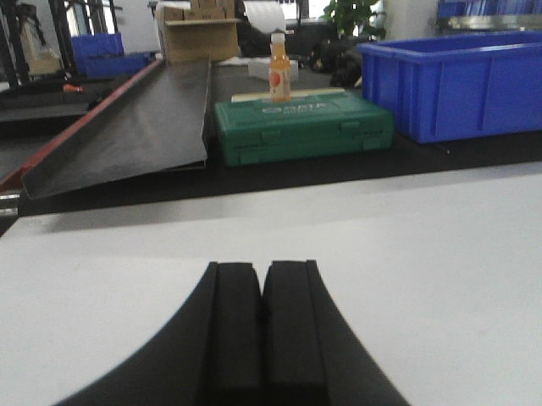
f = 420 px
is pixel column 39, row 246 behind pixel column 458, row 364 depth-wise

yes

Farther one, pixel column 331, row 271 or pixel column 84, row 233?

pixel column 84, row 233

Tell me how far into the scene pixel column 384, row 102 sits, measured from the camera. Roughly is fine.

980 millimeters

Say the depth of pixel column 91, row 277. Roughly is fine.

548 millimeters

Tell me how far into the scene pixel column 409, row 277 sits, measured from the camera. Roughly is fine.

504 millimeters

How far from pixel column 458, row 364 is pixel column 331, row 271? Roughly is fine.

182 millimeters

